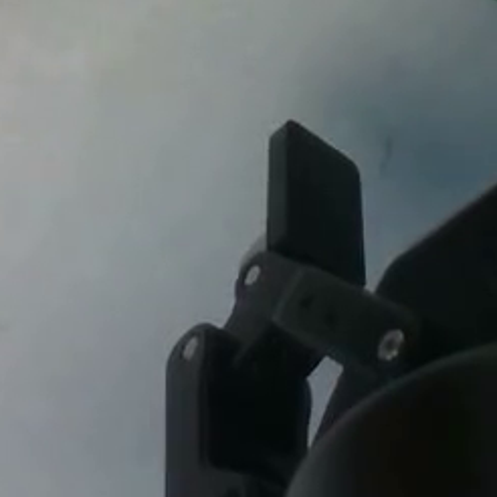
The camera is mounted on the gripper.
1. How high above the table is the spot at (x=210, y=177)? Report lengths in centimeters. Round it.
0
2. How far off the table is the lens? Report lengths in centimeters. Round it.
24
